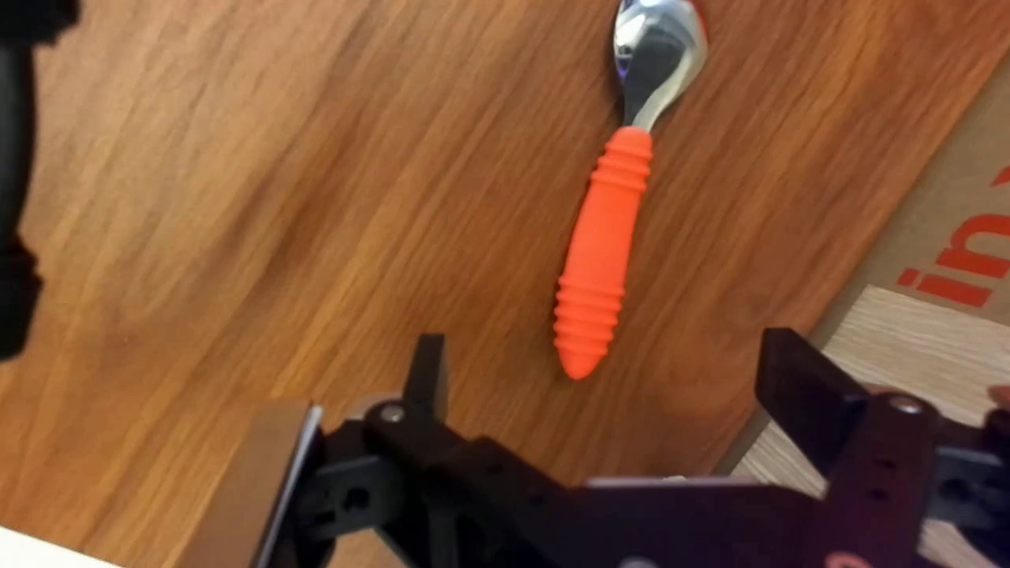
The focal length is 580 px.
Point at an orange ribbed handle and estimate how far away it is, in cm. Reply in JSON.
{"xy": [590, 294], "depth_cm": 19.6}
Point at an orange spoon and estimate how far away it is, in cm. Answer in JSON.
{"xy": [660, 42], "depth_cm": 17.6}
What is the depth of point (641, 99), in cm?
18.3
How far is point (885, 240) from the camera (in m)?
0.22
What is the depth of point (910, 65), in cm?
20.5
